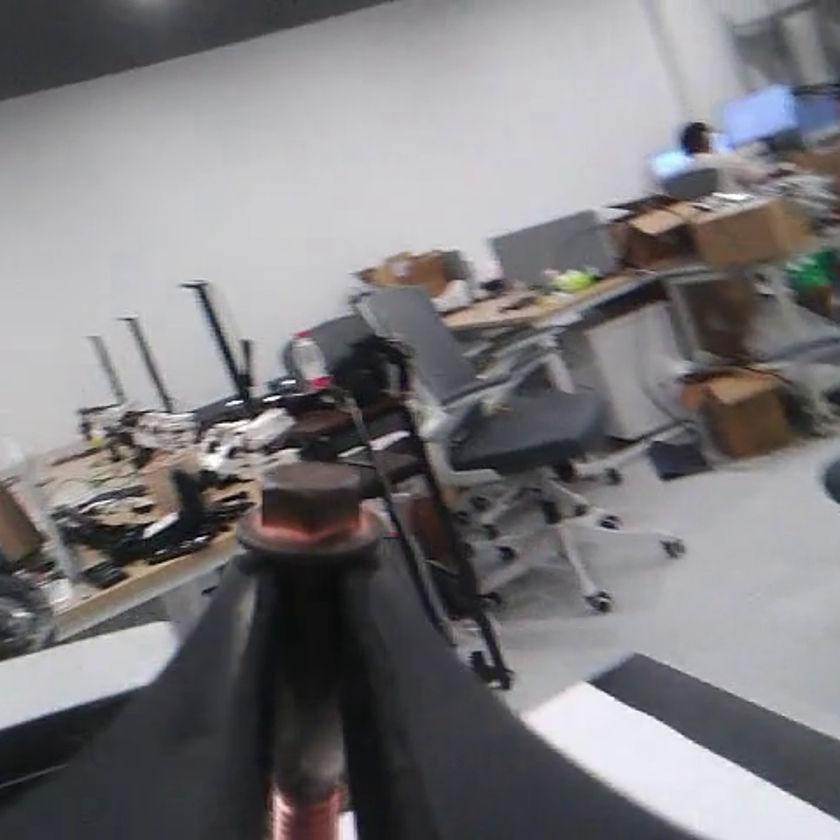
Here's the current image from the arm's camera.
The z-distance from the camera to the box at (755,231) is 3.1 metres.
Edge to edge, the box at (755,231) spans 0.2 metres.
